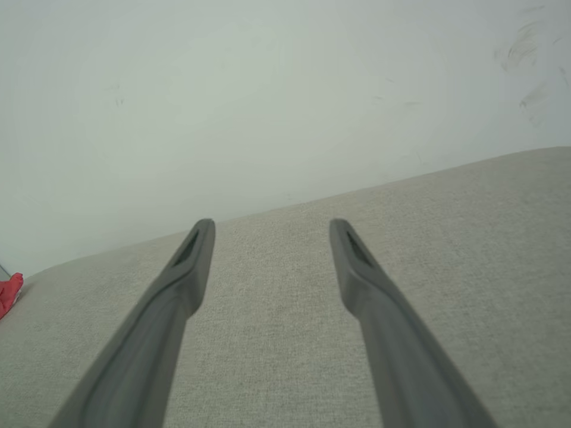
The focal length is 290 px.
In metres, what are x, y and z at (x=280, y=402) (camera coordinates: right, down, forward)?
(-0.004, 0.139, 0.213)

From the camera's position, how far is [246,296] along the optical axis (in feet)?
1.021

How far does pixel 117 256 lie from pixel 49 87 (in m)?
0.405

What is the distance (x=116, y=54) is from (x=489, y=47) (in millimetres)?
677

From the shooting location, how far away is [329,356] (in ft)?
0.758

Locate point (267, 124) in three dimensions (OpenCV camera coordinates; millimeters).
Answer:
(-37, -181, 581)

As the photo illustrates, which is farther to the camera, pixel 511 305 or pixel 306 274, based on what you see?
pixel 306 274

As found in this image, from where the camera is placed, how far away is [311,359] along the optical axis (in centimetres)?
23.3

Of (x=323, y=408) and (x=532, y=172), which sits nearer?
(x=323, y=408)

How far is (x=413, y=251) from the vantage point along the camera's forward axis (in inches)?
11.84

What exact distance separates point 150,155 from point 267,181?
0.889 ft

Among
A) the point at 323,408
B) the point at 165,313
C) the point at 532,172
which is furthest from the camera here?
the point at 532,172

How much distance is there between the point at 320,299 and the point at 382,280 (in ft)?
0.682

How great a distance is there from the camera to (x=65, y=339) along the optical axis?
1.117 feet

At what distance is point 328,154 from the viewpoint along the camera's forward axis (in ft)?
1.979

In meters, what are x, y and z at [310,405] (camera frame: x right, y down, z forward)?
(0.018, 0.136, 0.205)

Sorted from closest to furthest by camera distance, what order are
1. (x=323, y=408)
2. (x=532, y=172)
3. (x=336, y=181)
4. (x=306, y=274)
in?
(x=323, y=408)
(x=306, y=274)
(x=532, y=172)
(x=336, y=181)

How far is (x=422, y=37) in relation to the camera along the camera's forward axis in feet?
1.608

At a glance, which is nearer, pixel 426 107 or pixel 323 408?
pixel 323 408

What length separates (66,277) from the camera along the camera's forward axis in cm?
51.8

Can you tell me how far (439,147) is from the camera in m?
0.577

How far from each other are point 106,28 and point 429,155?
67.3cm

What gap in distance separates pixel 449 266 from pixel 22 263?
1.161m
